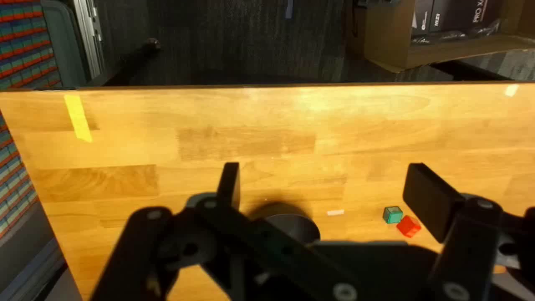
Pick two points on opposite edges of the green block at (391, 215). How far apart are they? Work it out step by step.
Real size ≈ 4.7 cm
Edge pixels: (383, 215), (403, 215)
Size in pixels = 403 - 383 = 20 px
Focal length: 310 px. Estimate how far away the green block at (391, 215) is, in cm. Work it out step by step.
Depth = focal length * real size / size in pixels = 310 * 4.7 / 20 = 72.8 cm
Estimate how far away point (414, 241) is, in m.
0.78
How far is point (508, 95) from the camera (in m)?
0.61
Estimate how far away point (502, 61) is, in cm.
148.1
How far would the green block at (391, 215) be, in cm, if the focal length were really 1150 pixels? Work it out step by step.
Depth = focal length * real size / size in pixels = 1150 * 4.7 / 20 = 270.2 cm
